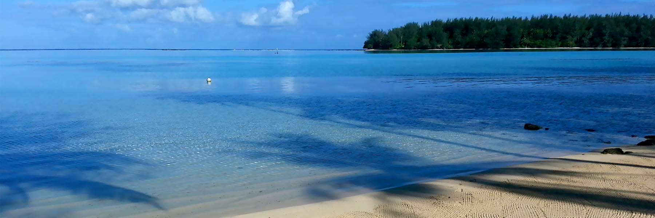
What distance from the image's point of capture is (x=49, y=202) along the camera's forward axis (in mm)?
6641

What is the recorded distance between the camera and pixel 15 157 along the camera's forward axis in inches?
370

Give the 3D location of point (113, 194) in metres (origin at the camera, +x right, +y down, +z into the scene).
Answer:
(-2.83, 1.14, 6.88)

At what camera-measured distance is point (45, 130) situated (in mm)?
12570

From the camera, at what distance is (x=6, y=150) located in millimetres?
10117

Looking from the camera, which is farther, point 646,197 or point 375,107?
point 375,107

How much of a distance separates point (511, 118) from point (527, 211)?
883cm

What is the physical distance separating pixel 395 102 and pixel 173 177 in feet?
37.2

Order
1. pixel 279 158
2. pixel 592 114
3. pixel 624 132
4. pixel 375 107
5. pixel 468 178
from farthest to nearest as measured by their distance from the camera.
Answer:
pixel 375 107, pixel 592 114, pixel 624 132, pixel 279 158, pixel 468 178

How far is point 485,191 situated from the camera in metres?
6.17

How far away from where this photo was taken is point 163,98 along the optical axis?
2056 centimetres

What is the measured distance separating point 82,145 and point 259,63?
198ft

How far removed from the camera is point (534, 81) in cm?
2723

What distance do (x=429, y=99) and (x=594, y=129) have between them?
301 inches

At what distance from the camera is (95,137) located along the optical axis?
11.5m

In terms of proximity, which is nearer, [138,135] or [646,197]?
[646,197]

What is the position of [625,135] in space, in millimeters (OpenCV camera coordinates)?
(6167, 546, 10766)

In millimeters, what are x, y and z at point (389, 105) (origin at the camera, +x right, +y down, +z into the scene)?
(2027, -114, 17109)

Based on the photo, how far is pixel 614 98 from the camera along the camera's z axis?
700 inches

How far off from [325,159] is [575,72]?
3147cm

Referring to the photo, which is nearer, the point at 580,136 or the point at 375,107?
the point at 580,136

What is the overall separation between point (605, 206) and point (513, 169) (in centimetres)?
224

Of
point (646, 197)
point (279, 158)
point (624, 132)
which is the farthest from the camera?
point (624, 132)
